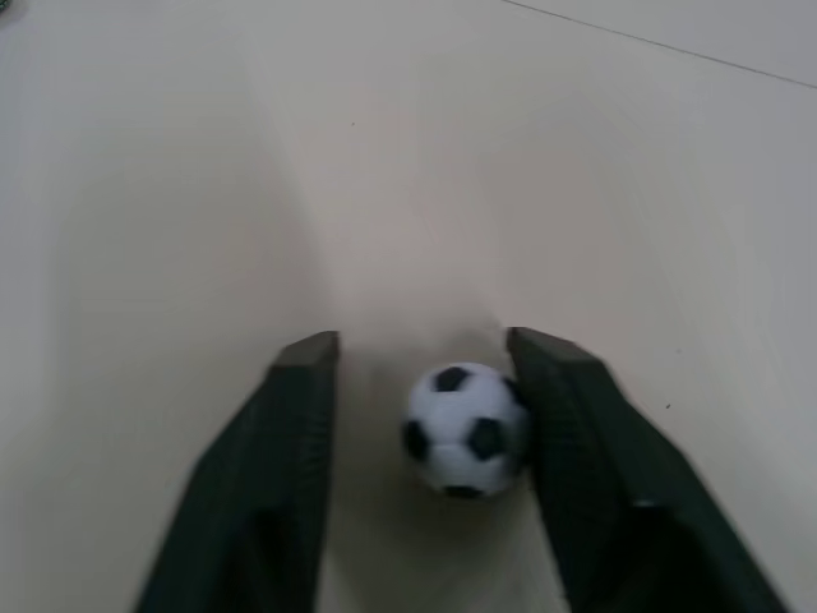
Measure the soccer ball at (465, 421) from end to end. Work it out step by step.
Physical size ≈ 2.1 cm
Endpoints: (465, 363), (465, 497)
Size in pixels = 497 - 363 = 134 px
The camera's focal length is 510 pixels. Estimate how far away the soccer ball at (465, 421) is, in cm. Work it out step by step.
Distance from the camera = focal length * physical size / size in pixels = 510 * 2.1 / 134 = 8.0 cm
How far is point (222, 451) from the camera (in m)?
0.065
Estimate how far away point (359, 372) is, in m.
0.105
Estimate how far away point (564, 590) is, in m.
0.071
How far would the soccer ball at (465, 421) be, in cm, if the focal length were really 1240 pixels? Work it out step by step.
Distance from the camera = focal length * physical size / size in pixels = 1240 * 2.1 / 134 = 19.4 cm
